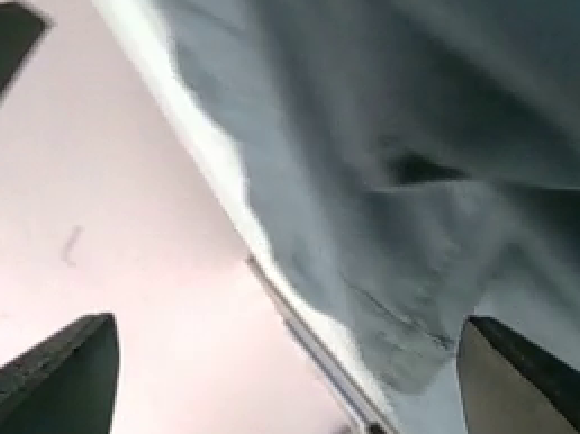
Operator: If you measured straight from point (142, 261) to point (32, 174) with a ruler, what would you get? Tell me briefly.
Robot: The distance is about 122mm.
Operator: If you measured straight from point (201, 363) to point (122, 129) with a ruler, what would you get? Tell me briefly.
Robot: The distance is about 242mm.
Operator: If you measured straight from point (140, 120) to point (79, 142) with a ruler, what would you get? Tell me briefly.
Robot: The distance is about 48mm.
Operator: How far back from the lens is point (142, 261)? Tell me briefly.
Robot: Point (142, 261) sits about 727mm away.
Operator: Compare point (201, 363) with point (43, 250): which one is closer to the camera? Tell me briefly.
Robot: Point (43, 250) is in front.
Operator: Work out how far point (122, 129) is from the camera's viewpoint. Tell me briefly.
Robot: 666mm.
